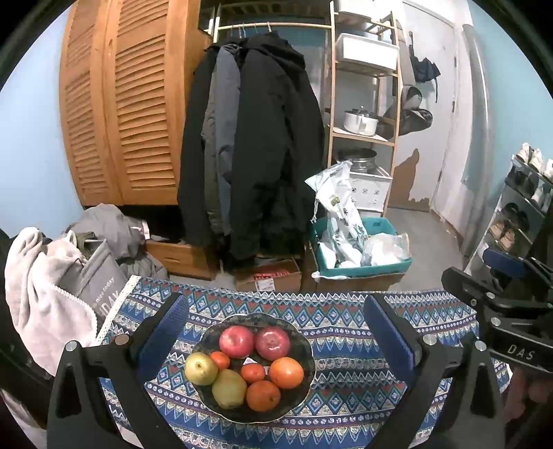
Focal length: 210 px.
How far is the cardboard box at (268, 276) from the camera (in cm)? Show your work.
Real span ~ 29.7 cm
Opposite edges: (234, 276), (301, 276)
Apparent span = 301 - 234 = 67 px
Distance from the camera = focal length * real span / apparent span = 210 * 29.7 / 67 = 93.1 cm
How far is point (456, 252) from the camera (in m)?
1.20
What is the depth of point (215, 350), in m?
0.39
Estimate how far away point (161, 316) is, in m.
0.08
